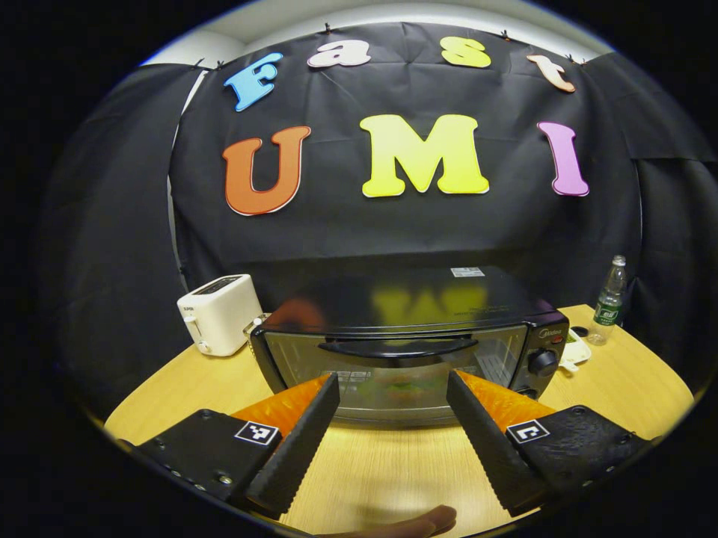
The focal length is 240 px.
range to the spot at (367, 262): 23.7 inches
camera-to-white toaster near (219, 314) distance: 16.9 inches
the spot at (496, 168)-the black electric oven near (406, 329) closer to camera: the black electric oven near (406, 329)
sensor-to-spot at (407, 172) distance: 22.4 inches
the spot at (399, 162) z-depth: 22.4 inches
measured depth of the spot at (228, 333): 17.5 inches
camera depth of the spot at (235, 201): 25.1 inches
